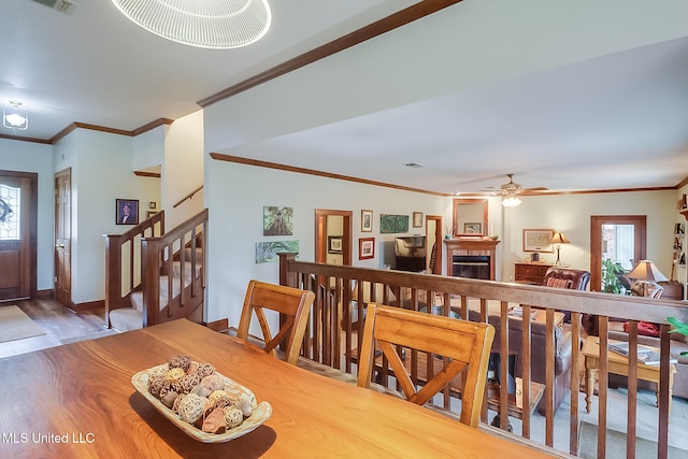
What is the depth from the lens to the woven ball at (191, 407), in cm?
84.0
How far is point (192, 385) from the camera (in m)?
0.94
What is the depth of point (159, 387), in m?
0.95
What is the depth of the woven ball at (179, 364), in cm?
106.2
